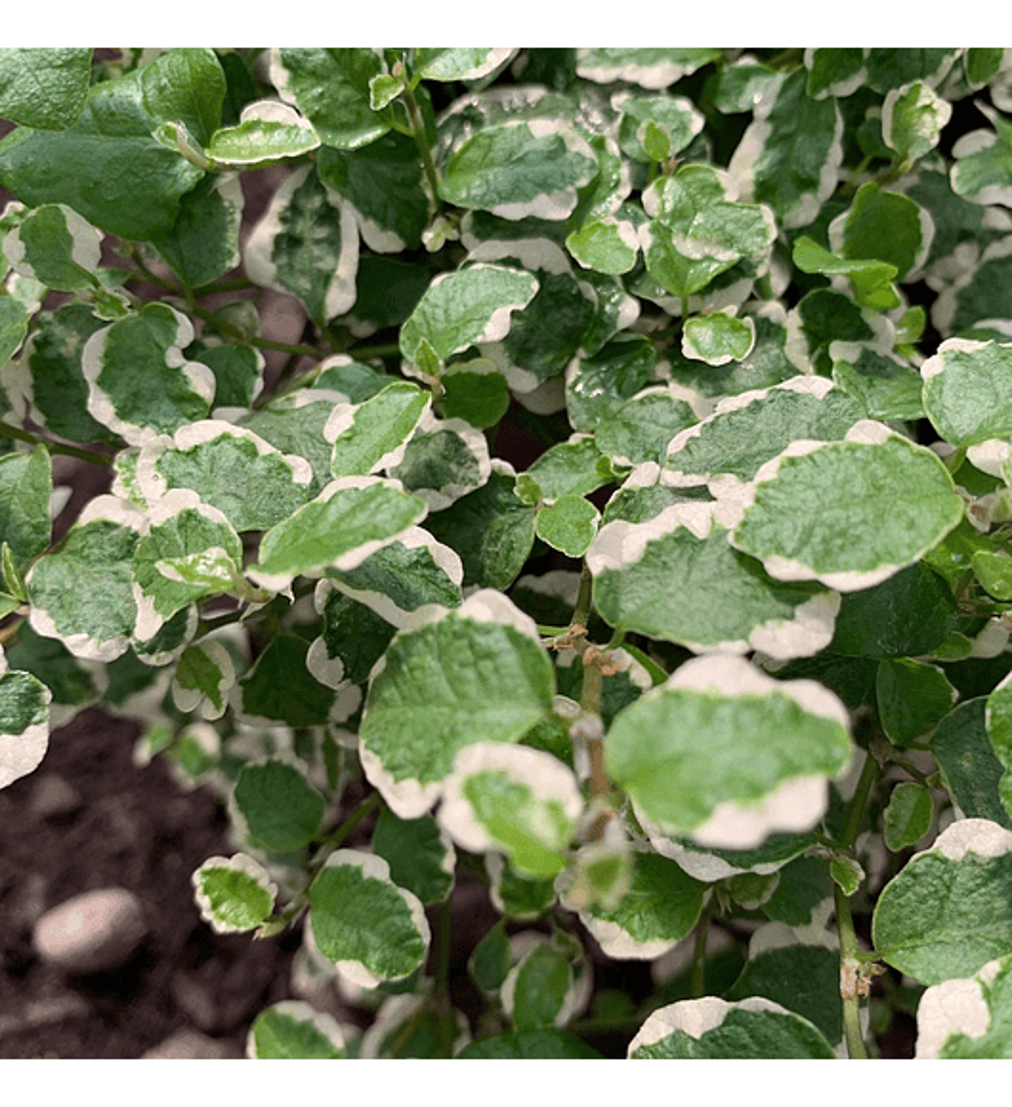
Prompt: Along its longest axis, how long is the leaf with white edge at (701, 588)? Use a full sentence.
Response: The longest side of the leaf with white edge at (701, 588) is approximately 1.0in.

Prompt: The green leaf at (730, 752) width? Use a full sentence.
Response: A gripper closing on the green leaf at (730, 752) needs an opening of about 0.6in.

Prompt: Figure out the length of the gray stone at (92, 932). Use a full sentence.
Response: The actual length of the gray stone at (92, 932) is close to 0.6in.

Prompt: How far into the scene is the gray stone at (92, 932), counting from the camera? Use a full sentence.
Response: From where the picture was taken, the gray stone at (92, 932) is about 9.1in away.

